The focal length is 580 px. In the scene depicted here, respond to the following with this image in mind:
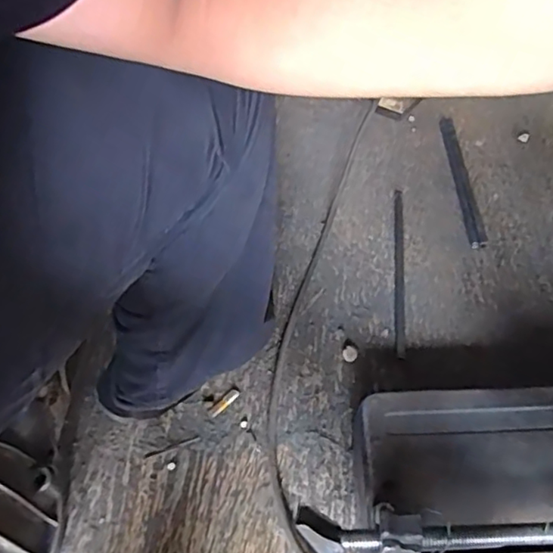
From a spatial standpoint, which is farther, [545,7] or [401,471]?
[401,471]

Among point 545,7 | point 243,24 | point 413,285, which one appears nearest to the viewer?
point 545,7

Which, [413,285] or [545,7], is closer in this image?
[545,7]

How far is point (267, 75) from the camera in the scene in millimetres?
305

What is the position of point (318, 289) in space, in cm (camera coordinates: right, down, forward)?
(5.8, 1.8, 78.9)

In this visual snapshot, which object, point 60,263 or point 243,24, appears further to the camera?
point 60,263

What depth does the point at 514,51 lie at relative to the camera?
0.765ft

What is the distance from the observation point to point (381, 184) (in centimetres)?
91.0

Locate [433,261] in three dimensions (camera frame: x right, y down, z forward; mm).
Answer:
(219, -21, 799)

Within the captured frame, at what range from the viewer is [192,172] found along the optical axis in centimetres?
39.6

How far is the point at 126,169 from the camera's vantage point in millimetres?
381

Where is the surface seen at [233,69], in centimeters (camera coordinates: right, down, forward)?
(-2.3, -11.0, 31.2)

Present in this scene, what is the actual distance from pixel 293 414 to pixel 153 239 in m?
0.33

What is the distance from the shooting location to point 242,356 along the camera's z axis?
0.65 metres

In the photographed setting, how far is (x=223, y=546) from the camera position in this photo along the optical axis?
577mm

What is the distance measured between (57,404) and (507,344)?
55.2cm

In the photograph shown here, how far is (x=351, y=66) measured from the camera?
0.915 feet

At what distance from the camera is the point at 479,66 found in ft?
0.81

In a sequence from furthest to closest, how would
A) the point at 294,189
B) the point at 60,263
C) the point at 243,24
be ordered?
the point at 294,189 > the point at 60,263 > the point at 243,24

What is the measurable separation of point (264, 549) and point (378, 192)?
1.809 feet

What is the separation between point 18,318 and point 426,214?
62.5 cm

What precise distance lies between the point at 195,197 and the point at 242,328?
0.714 ft

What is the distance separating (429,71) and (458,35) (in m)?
0.02
